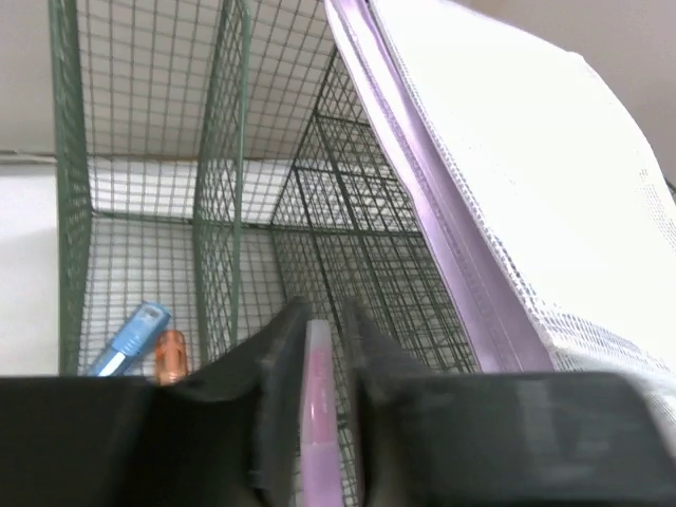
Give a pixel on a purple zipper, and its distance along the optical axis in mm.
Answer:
(444,243), 161 mm

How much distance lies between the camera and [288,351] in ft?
0.31

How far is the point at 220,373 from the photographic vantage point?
3.14 inches

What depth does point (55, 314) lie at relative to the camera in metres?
0.32

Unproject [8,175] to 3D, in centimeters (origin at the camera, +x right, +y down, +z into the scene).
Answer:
(-31.1, -7.8, 38.3)

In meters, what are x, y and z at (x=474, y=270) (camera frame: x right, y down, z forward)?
(0.049, 0.004, 0.151)

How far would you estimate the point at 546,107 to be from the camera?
0.29 meters

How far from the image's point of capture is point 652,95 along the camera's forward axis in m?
0.41

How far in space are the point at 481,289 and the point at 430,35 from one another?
182 mm

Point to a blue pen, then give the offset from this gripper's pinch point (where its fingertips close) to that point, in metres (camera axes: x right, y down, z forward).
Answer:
(132,338), offset (-0.154, 0.044, 0.165)

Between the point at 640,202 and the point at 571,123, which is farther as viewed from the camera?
the point at 571,123

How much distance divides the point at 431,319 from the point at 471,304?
1.075 ft

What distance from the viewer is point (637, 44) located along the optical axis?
414 millimetres

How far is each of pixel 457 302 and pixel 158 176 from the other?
39.7cm

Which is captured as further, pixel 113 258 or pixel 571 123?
pixel 113 258

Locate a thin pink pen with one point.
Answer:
(318,424)

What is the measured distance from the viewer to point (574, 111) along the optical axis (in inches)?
12.18

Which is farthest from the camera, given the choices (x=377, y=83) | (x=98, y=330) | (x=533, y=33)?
(x=533, y=33)

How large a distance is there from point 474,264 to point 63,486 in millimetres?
142

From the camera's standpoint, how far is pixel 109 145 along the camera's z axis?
0.45m
